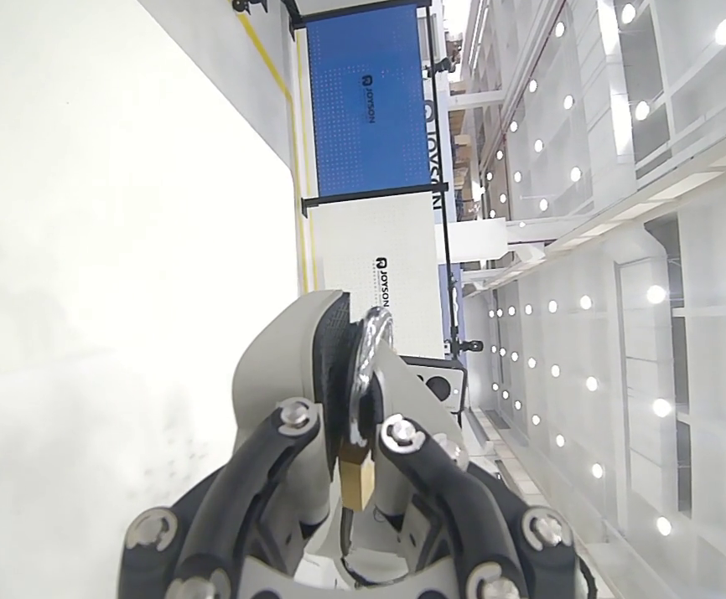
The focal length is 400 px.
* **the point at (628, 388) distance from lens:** 4.8 m.
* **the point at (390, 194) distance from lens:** 3.3 m.
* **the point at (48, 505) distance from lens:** 0.2 m.
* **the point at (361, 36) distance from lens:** 3.3 m.
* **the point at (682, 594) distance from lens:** 3.9 m.
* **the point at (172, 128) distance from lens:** 0.3 m.
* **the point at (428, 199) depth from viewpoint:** 3.2 m.
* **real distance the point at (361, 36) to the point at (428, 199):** 1.4 m.
